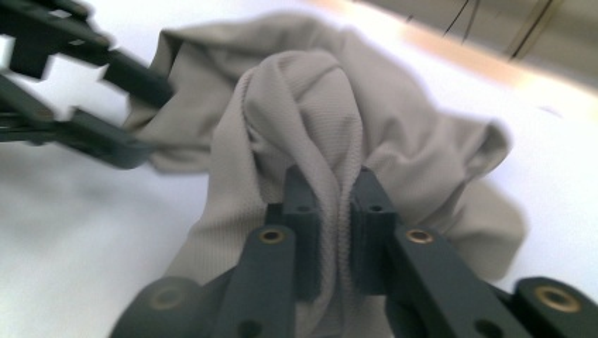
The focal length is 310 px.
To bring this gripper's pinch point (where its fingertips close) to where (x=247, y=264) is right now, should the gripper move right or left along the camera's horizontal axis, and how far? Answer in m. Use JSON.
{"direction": "left", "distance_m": 0.019}

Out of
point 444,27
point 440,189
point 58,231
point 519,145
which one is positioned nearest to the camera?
point 440,189

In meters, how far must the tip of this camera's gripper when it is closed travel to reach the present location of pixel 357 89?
0.04

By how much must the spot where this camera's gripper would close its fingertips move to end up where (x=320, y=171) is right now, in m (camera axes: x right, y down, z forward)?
(-0.002, -0.008, -0.023)

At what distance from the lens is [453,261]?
0.200ft

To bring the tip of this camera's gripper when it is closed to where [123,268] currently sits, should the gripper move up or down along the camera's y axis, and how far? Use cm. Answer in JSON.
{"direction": "down", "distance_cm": 4.1}

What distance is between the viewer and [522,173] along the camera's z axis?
0.21 meters

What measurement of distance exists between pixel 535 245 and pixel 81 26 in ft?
0.95

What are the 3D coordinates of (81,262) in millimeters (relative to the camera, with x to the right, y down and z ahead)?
(-109, 47, 153)

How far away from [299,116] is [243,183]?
28 millimetres

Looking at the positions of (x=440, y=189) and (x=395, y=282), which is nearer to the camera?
(x=395, y=282)

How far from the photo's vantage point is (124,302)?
0.14 m

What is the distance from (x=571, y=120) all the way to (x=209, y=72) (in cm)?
28.7

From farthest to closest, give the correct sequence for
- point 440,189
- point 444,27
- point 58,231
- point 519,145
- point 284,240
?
point 444,27 → point 519,145 → point 58,231 → point 440,189 → point 284,240

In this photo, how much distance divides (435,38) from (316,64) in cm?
32.8

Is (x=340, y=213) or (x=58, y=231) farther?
(x=58, y=231)

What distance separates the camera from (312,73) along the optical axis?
0.349 feet

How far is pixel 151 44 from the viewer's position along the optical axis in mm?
286

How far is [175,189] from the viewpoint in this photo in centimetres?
18.3

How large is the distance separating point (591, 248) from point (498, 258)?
0.300 feet

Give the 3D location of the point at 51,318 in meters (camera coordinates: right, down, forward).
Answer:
(-0.110, 0.067, 0.136)

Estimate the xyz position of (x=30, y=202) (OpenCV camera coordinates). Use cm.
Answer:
(-15.2, 1.8, 17.3)

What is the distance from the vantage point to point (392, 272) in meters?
0.07

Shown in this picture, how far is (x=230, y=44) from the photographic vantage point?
0.17m

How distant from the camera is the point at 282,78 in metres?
0.10

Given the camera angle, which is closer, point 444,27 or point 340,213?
point 340,213
